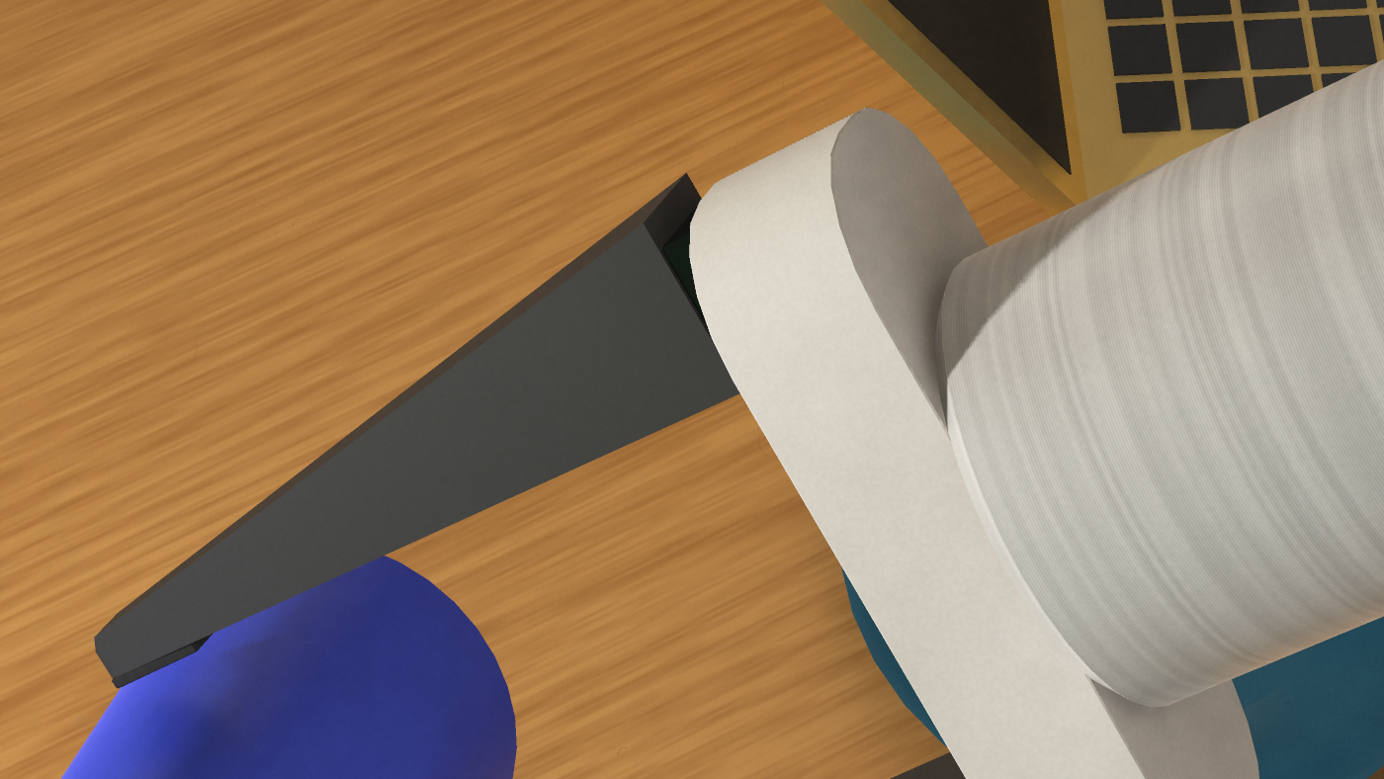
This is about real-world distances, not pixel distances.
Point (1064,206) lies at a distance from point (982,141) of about 41 mm.
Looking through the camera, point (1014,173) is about 1114 mm away.
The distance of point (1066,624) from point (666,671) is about 496 mm.
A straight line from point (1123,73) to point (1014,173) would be 63 mm long.
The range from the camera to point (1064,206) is 1130 mm.
